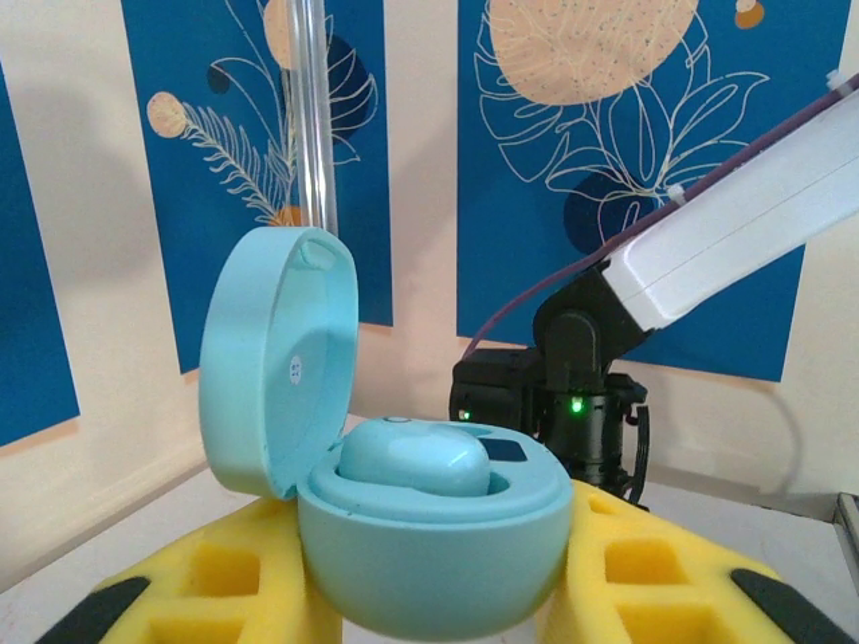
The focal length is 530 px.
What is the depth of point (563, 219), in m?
0.684
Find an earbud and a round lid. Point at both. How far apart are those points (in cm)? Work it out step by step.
Earbud: pixel (427, 456), depth ~ 7.9 cm
Round lid: pixel (275, 278), depth ~ 8.2 cm
Offset in the image plane ~ 3.6 cm
Depth offset = 8.2 - 7.9 = 0.3 cm
Straight-line distance = sqrt(offset in the image plane**2 + depth offset**2) = sqrt(3.6**2 + 0.3**2) = 3.6 cm
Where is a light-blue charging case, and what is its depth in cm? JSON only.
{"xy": [412, 564], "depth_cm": 6.8}
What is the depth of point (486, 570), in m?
0.068
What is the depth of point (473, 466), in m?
0.079
